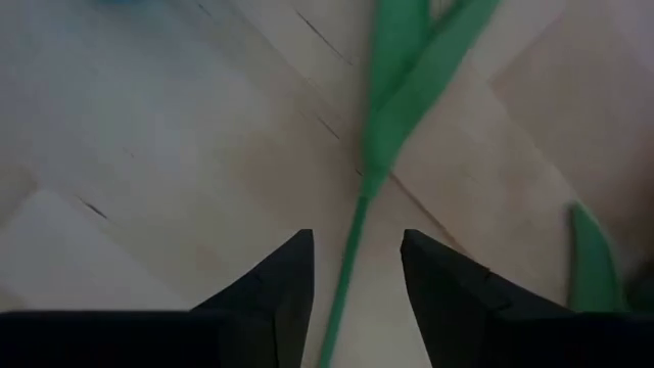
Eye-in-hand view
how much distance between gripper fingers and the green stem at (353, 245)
Approx. 14 millimeters.
